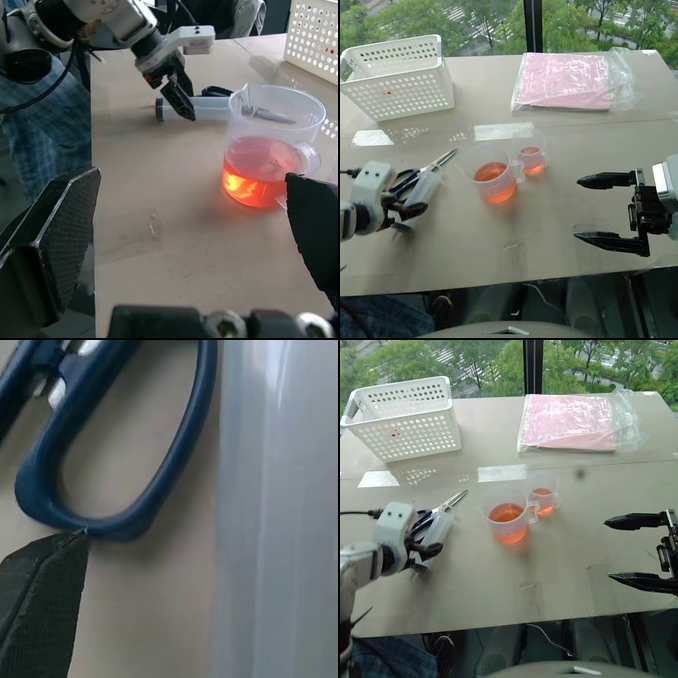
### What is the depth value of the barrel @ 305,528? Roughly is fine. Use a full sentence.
The estimated depth of the barrel @ 305,528 from the camera is 7 cm.

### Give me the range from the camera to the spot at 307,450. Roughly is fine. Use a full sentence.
Relative to the camera, the spot at 307,450 sits at a depth of 8 cm.

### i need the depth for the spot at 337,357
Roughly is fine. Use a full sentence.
The depth at the spot at 337,357 is 8 cm.

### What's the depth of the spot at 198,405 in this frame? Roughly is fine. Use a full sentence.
Along the camera's viewing axis, the spot at 198,405 is 9 cm out.

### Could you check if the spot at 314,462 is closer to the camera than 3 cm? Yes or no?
no

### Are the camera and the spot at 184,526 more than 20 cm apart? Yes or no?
no

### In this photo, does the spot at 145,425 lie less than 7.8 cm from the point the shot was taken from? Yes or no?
no

